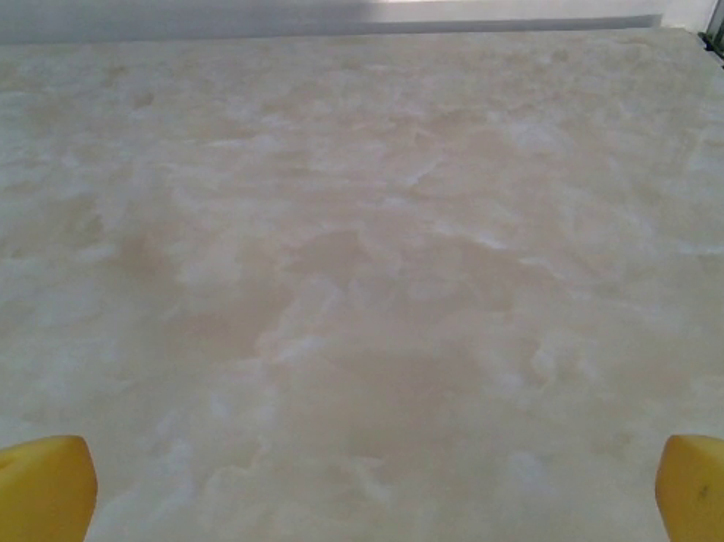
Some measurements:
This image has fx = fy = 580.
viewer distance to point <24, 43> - 43cm
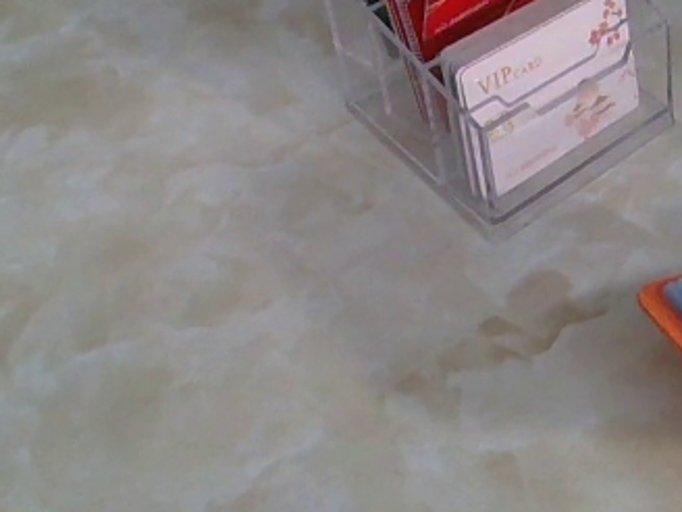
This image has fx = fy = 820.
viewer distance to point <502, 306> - 29cm
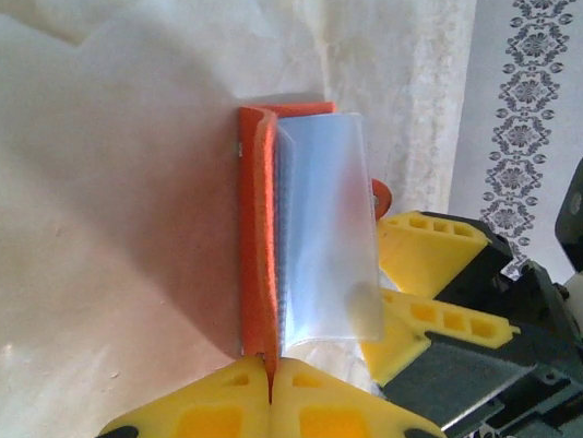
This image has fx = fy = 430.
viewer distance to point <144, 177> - 11cm
